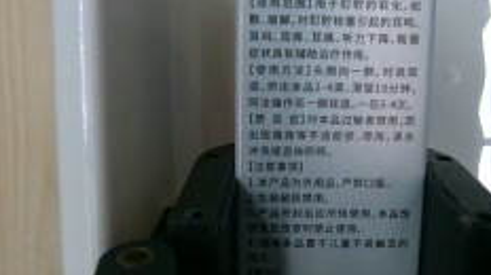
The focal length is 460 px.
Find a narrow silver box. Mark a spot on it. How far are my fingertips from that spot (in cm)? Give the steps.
Where the fingertips would meet: at (313, 172), depth ≈ 11.2 cm
Narrow silver box: at (326, 51), depth ≈ 8.2 cm
Ahead = object depth - fingertip depth = 8.2 - 11.2 = -3.0 cm
Right of the fingertips ≈ 0.0 cm
Down from the fingertips ≈ -2.3 cm
Total distance = √(ahead² + right² + down²) = √((-3.0)² + 0.0² + (-2.3)²) = 3.8 cm
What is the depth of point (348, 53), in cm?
8.2
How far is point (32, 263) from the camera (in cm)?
21.0
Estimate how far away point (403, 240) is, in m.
0.09
